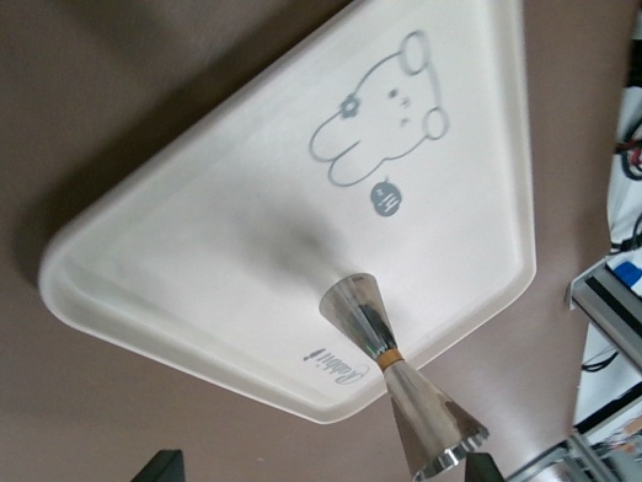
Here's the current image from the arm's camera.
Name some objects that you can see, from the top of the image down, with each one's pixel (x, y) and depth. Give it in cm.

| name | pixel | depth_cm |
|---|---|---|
| white plastic tray | [391, 144] | 22.3 |
| silver metal jigger | [437, 434] | 23.1 |

